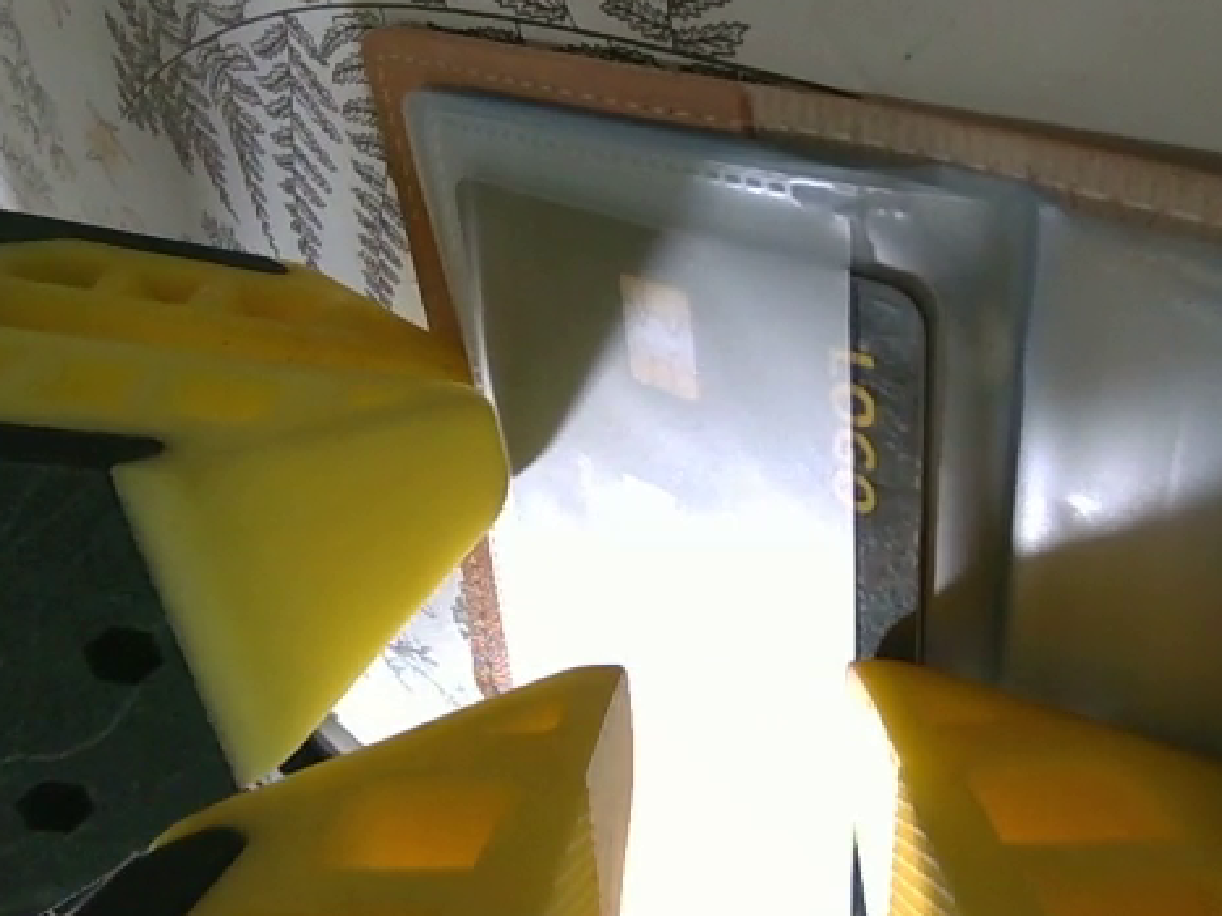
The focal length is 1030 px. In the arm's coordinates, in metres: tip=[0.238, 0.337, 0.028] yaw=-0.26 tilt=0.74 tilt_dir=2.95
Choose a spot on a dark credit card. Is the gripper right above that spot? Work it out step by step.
Dark credit card: pixel (890, 480)
Going straight down, the gripper lands at: (840, 624)
Error right in the image ≈ 0.005 m
Error up in the image ≈ 0.020 m
Image right, in the arm's axes = (cos(yaw), sin(yaw)) = (cos(-0.26), sin(-0.26)) = (0.966, -0.257)
Image up, in the arm's axes = (-sin(yaw), cos(yaw)) = (0.257, 0.966)
Move = error right * image right + error up * image up = 0.005 * (0.966, -0.257) + 0.020 * (0.257, 0.966) = (0.010, 0.018) m
New position = tip + move = (0.238, 0.337) + (0.010, 0.018) = (0.248, 0.355) m
Length of the move = sqrt(0.010^2 + 0.018^2) = 0.021 m
Lined up (within 0.02 m)? 0.021 >= 0.02, so no
